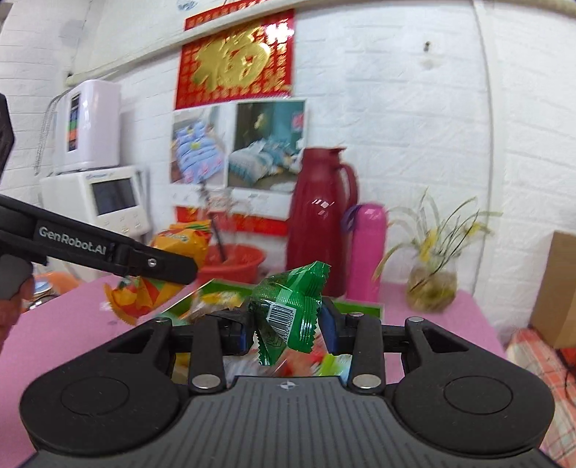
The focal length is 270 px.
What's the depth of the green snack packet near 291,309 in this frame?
Roughly 4.5 inches from the viewpoint.
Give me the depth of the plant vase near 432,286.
Looks like 17.9 inches.
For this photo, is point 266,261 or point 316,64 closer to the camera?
Point 316,64 is the nearer one.
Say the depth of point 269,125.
Estimated at 23.4 inches.
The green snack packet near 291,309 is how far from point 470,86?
Around 24.7 inches.
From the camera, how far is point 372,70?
Maybe 20.0 inches.
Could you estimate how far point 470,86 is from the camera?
It's roughly 17.2 inches from the lens.
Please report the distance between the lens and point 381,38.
Approximately 18.9 inches.
